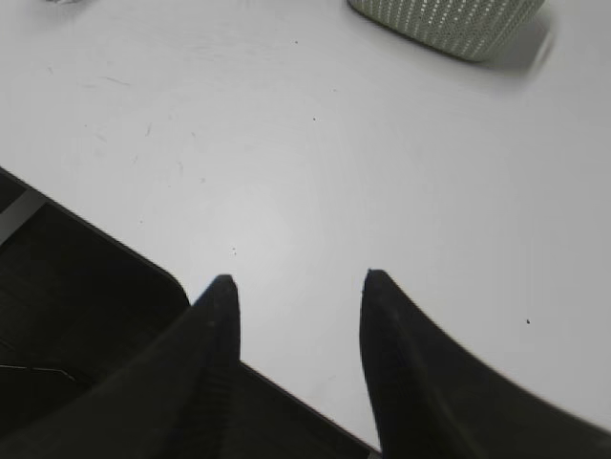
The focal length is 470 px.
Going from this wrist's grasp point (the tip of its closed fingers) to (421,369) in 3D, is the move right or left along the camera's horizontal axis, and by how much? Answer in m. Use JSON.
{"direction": "right", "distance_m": 0.020}

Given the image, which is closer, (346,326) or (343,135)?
(346,326)

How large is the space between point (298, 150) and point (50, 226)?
851 mm

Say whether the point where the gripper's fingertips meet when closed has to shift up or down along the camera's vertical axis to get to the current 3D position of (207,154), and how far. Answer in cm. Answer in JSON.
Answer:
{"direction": "up", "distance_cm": 7.4}

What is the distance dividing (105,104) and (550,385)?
41.2 cm

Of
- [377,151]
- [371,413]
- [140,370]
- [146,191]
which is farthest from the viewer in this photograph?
[377,151]

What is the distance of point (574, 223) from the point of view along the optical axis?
1.290ft

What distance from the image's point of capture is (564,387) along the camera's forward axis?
1.070 ft

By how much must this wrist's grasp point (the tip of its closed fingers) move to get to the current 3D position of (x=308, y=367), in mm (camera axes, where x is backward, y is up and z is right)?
(-196, -80, 2)

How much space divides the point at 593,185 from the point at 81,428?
1.490 ft

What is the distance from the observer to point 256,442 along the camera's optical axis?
89.7cm

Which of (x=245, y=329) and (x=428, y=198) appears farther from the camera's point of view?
(x=428, y=198)

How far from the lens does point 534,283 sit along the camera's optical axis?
36.2cm

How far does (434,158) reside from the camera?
41.4cm

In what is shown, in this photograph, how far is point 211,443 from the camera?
8.9 centimetres

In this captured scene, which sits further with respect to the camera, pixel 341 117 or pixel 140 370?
pixel 341 117

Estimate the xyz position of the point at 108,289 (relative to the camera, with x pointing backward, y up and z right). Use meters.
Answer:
(-0.985, -0.161, -0.416)

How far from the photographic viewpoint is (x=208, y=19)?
0.472 metres

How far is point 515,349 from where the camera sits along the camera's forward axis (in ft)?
1.102

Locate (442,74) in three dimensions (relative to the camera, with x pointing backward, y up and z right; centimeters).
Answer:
(-46.7, 13.7, 13.4)

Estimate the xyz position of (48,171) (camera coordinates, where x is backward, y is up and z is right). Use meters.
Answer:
(-0.373, 0.032, -0.205)

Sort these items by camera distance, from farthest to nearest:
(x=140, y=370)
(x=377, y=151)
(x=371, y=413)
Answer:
(x=377, y=151)
(x=371, y=413)
(x=140, y=370)

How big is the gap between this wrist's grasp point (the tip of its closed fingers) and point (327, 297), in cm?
22.5

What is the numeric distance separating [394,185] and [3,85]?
350 millimetres

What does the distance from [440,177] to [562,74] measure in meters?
0.200

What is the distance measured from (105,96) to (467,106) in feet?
1.086

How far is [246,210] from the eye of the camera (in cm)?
37.1
